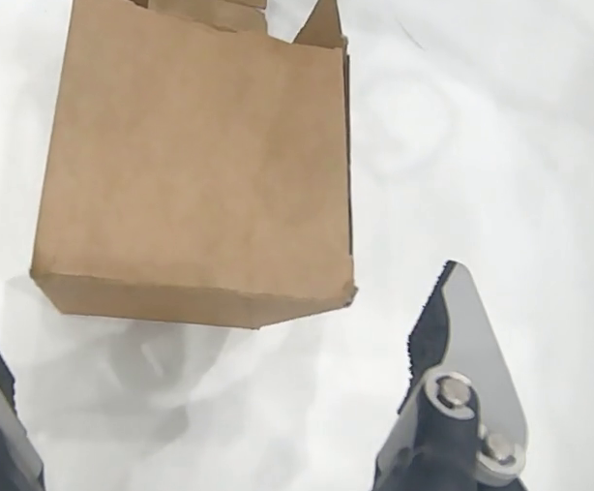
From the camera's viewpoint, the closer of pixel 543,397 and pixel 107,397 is pixel 107,397.
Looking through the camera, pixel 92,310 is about 0.15 m away.
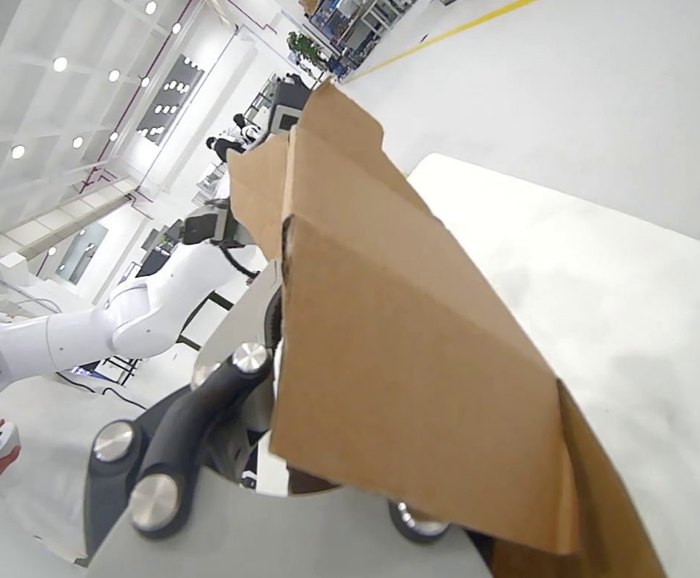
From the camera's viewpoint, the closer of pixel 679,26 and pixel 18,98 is pixel 679,26.
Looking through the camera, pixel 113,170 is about 5.90 m away.
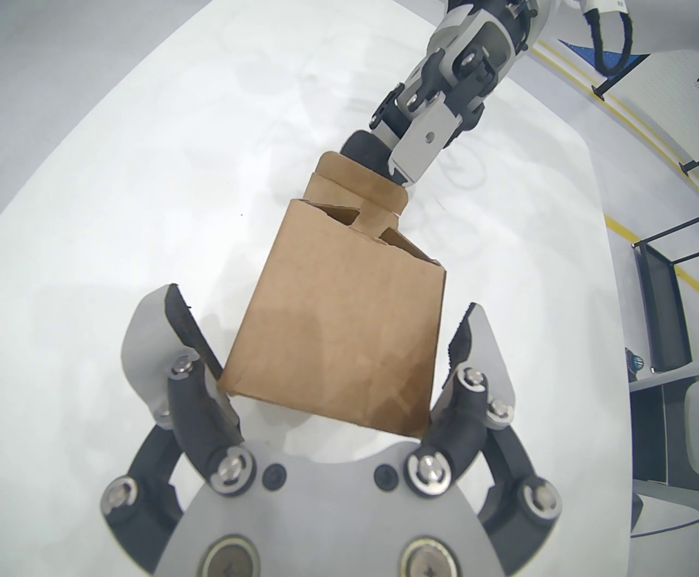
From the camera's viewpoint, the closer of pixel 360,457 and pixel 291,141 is pixel 360,457.
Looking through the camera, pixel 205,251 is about 0.17 m away.
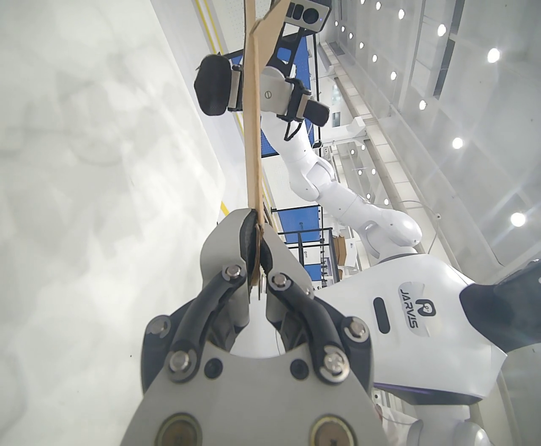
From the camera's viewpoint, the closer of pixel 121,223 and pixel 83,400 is pixel 83,400.
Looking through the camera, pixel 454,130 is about 3.18 m away.
